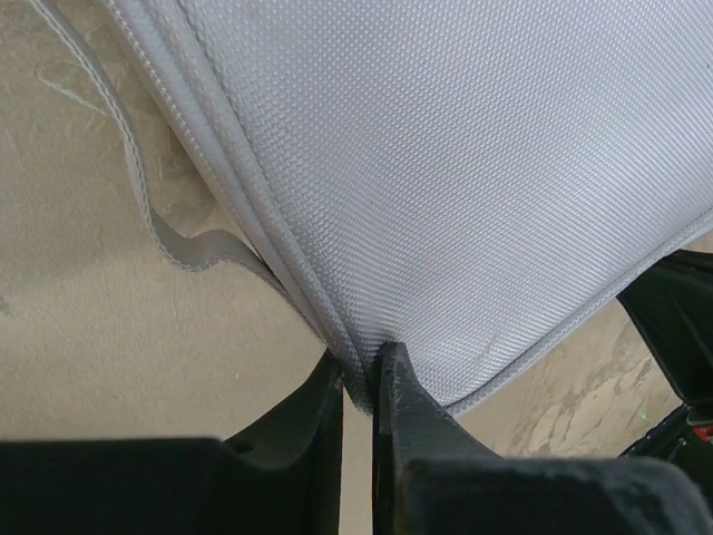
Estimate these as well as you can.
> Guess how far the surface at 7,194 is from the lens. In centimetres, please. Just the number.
16.2
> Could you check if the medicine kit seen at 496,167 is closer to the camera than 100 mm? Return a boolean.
false
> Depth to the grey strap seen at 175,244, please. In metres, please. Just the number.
0.190
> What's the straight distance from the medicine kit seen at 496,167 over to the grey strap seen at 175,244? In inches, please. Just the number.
4.9
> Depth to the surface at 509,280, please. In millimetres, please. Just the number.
155
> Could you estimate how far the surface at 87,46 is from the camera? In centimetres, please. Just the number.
15.6
